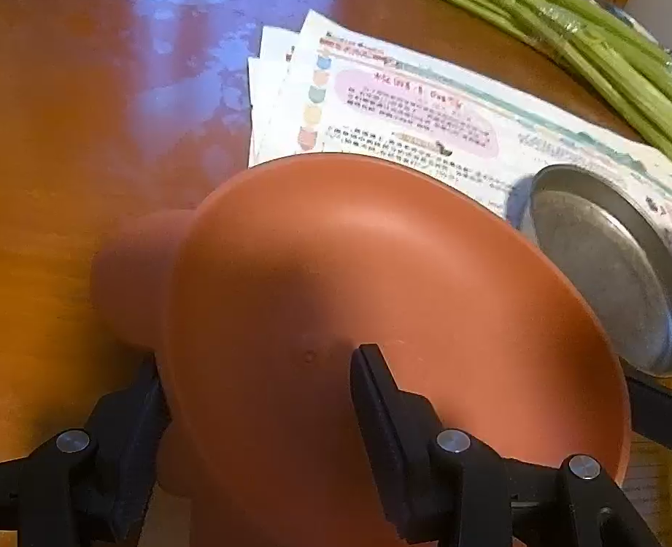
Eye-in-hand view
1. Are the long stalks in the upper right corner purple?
No, the long stalks in the upper right corner are green.
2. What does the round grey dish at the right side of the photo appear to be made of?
It appears to be made of metal.
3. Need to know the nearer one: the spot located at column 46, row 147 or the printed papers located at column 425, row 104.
the spot located at column 46, row 147
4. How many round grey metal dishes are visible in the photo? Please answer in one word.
One
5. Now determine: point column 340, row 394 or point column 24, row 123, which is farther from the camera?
point column 24, row 123
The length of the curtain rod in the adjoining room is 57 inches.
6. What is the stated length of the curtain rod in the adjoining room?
57 inches
